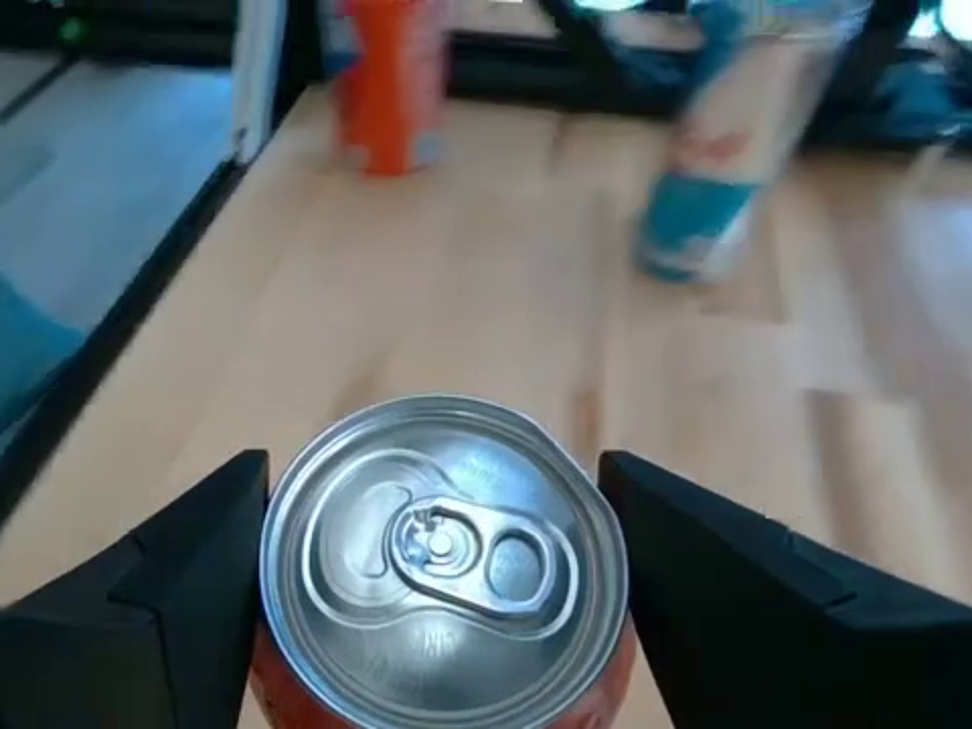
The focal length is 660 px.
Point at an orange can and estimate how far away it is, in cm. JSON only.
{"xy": [383, 33], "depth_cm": 33.4}
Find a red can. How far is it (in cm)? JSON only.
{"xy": [446, 563], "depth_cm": 8.9}
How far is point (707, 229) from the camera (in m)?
0.313
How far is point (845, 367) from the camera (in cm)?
30.6
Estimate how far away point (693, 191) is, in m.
0.302
